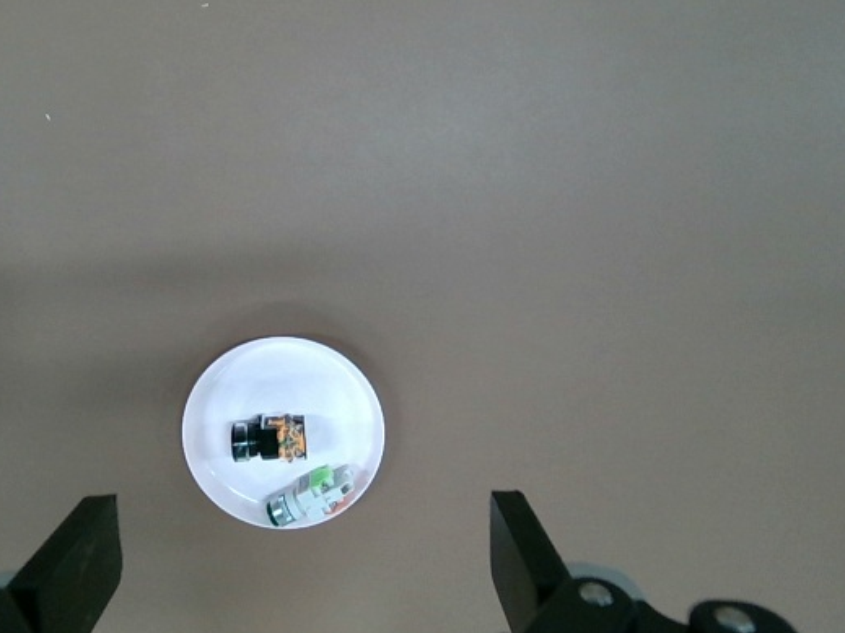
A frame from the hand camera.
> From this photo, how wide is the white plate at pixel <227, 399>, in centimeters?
18 centimeters
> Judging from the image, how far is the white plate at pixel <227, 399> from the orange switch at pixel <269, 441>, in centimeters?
6 centimeters
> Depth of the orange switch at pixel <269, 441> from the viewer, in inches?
22 inches
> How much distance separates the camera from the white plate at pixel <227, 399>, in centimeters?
58 centimeters
